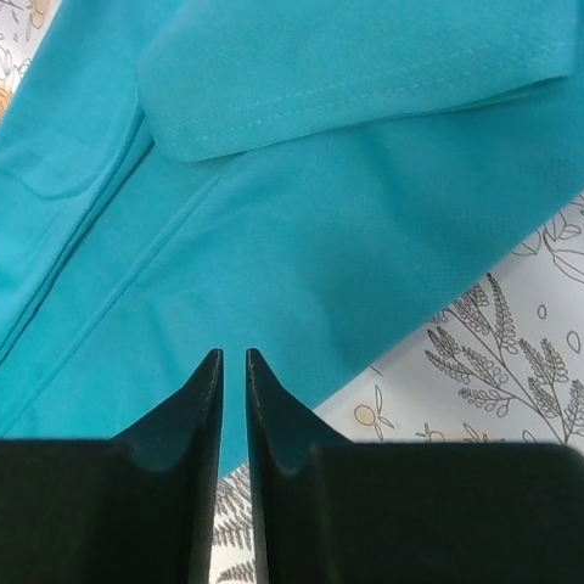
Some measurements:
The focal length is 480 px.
- How far must the jaws travel forward to reach the level of the teal cloth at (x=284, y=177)? Round it. Answer in a sentence.
- In the gripper's forward direction, the gap from the tips to the teal cloth measures 8 cm.
- How far apart are the jaw tips and the flowered table cover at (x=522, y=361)? Round it. Answer in a sentence.
- Measured at the fingertips, my distance to the flowered table cover is 10 cm.
- How far must I translate sideways so my jaws align with the teal cloth? Round it. Answer in a sentence.
- Relative to the jaws, the side-to-side position of the teal cloth is 2 cm to the right.
